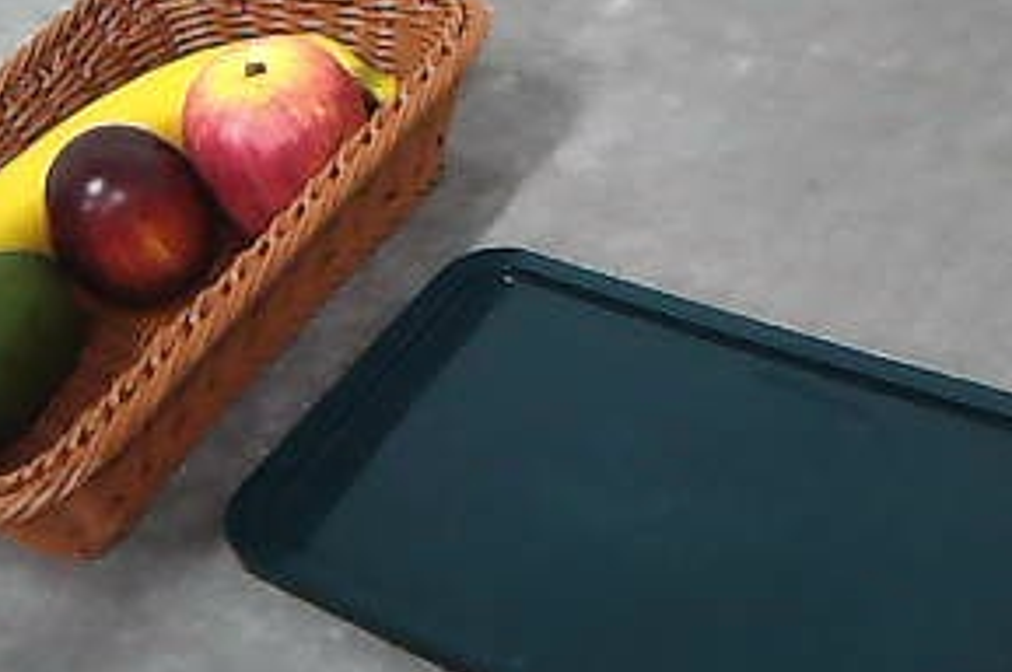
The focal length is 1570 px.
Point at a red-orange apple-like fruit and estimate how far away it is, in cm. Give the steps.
Position in the image: (271, 131)
Edge pixels: (203, 183), (330, 49)
Apparent span = √((330 − 203)² + (183 − 49)²) = 185 px
True span ≈ 6.9 cm
Distance = focal length × true span / apparent span = 1570 × 6.9 / 185 = 58.6 cm
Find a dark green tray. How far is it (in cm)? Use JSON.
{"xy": [698, 544], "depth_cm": 49.0}
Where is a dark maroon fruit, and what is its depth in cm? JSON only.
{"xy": [134, 204], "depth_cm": 57.3}
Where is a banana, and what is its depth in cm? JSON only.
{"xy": [33, 162], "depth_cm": 61.8}
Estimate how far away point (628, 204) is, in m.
0.619
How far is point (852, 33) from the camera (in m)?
0.672
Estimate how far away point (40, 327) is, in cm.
56.0
